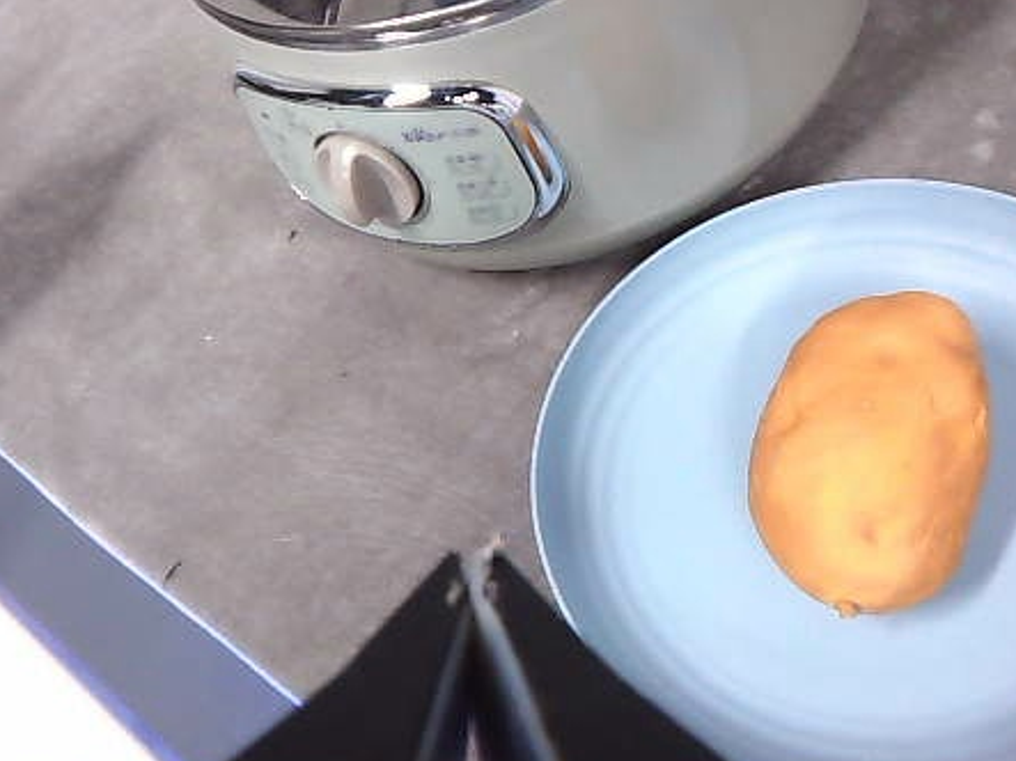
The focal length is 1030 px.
how long the potato is?
3 in
Compute the norm of the vector from the plate near (663, 498) to the steamer near (641, 88).
5 in
